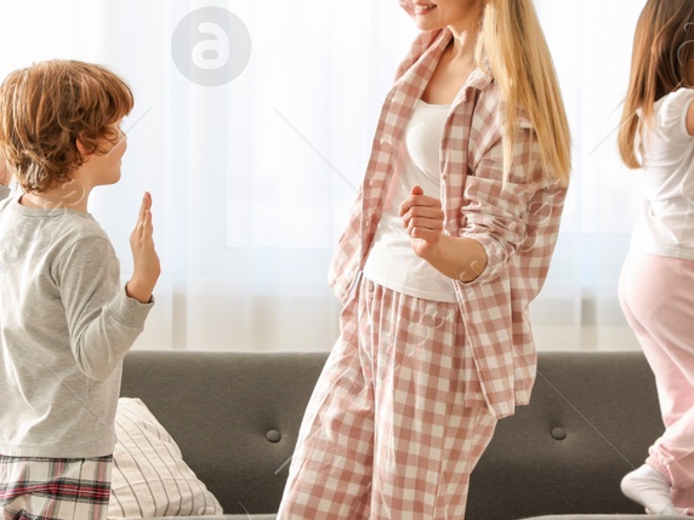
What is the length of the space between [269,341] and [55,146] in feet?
7.81

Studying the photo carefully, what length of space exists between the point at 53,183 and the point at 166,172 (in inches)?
90.6

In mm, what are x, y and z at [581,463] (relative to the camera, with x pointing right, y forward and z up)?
(476, 3746, -413)

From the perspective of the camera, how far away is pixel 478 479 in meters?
3.71

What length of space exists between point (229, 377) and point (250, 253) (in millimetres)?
1193

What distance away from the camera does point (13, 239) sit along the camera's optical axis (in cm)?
262

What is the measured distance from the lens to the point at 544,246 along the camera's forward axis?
111 inches

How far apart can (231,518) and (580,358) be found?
1.08 m

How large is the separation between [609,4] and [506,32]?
2.42 metres

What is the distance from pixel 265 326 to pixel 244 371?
45.2 inches

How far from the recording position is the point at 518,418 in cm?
379

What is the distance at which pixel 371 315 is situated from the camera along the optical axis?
2847 mm

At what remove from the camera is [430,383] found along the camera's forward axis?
2.78 metres

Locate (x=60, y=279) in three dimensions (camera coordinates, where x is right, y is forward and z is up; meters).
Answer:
(-0.39, 2.54, -0.03)

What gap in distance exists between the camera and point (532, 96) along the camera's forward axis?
2749mm

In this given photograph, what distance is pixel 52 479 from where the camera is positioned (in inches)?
101

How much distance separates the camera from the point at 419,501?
2.79m

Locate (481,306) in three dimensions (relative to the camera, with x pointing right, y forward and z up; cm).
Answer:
(20, 277, -7)
